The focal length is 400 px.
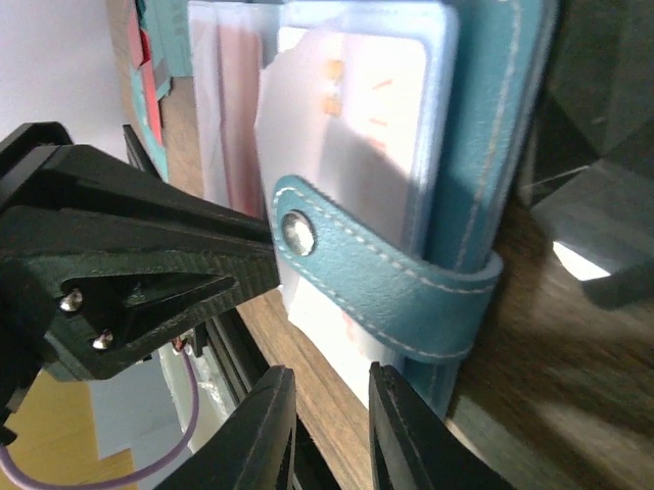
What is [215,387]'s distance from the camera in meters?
0.33

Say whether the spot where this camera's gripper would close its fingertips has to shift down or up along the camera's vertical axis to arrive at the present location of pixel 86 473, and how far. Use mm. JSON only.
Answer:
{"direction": "down", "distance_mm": 1686}

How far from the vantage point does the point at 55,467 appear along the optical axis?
2941 millimetres

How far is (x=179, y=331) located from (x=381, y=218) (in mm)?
95

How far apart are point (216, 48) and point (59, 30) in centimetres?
50.8

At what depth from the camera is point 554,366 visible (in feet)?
0.22

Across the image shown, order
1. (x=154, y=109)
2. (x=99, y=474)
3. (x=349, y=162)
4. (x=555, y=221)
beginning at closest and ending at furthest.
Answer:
(x=555, y=221) → (x=349, y=162) → (x=154, y=109) → (x=99, y=474)

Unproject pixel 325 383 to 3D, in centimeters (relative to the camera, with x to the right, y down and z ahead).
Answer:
(0.0, 5.3, 15.1)

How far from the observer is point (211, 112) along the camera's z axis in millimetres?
155

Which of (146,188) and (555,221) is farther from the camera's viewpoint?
(146,188)

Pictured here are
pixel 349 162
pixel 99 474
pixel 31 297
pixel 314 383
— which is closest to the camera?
pixel 349 162

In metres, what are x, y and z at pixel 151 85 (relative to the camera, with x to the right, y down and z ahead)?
(-0.135, -0.124, 0.307)

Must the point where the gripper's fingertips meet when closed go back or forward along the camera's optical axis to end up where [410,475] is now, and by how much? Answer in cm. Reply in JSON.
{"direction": "back", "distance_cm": 3.8}

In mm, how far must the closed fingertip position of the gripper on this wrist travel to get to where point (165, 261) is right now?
62

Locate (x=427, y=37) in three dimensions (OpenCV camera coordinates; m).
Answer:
(0.016, -0.032, 0.061)

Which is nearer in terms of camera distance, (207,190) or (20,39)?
(207,190)

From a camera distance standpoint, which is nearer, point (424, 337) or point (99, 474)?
point (424, 337)

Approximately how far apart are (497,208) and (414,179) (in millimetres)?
14

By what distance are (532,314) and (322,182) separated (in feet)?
0.17

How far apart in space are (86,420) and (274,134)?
12.708 ft

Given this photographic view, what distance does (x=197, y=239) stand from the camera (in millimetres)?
121

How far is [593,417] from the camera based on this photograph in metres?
0.06

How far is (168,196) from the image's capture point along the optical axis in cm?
13.1

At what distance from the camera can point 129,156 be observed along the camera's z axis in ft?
2.00

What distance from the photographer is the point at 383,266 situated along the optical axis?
0.222ft

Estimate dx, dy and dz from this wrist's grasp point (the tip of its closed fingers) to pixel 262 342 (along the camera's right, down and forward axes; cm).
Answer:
(-3.5, 1.7, 11.6)

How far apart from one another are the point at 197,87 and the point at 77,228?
78 millimetres
